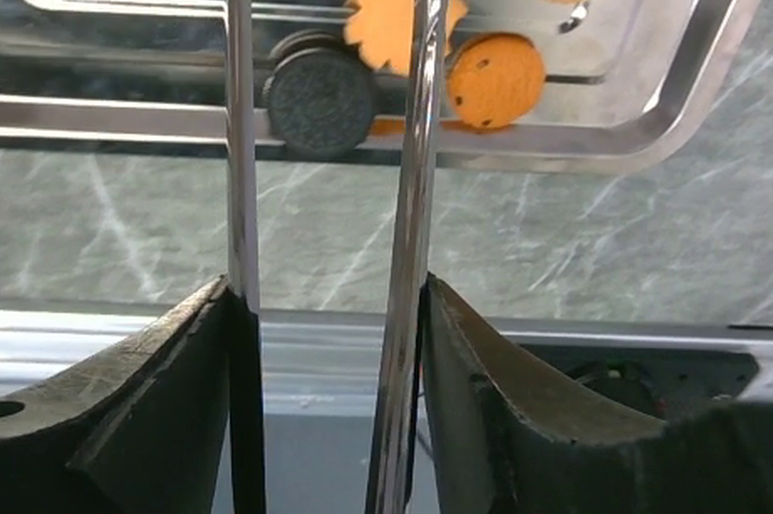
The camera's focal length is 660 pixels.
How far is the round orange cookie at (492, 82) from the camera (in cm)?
26.8
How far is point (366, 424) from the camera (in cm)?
44.8
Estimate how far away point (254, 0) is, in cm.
25.9
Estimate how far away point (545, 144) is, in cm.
30.0
